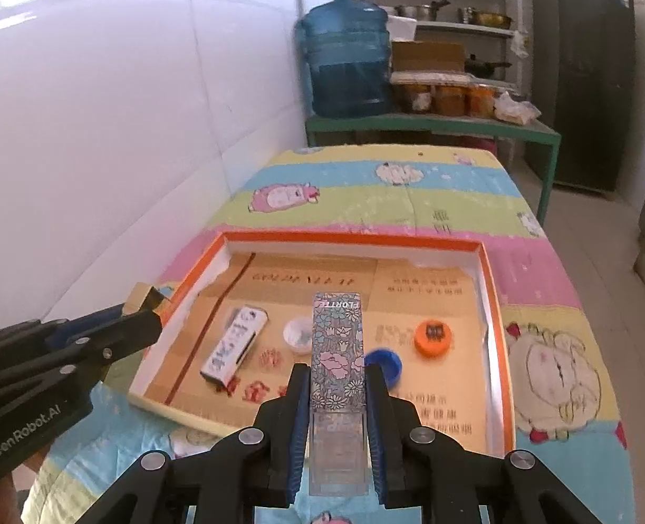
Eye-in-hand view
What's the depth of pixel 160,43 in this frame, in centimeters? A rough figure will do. 34cm
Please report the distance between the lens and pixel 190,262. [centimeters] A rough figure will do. 40cm
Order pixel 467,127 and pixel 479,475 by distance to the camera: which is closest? pixel 479,475
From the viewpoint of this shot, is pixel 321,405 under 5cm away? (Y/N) N
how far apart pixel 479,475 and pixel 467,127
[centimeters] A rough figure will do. 99cm
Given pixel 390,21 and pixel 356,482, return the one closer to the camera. pixel 356,482
